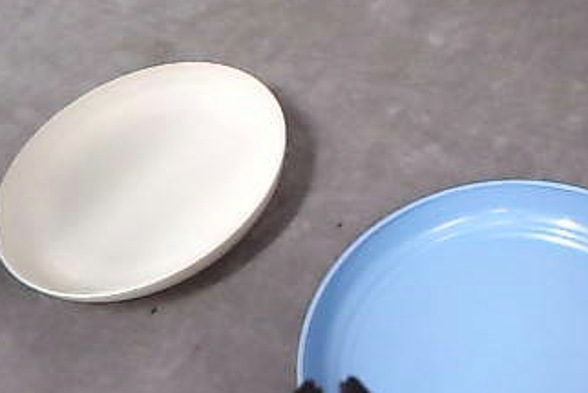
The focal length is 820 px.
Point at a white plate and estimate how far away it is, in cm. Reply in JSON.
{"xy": [148, 176], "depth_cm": 55.9}
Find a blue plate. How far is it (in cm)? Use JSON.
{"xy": [537, 331], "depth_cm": 40.9}
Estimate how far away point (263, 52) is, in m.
0.619
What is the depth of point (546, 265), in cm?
42.9
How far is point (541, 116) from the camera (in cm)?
50.5
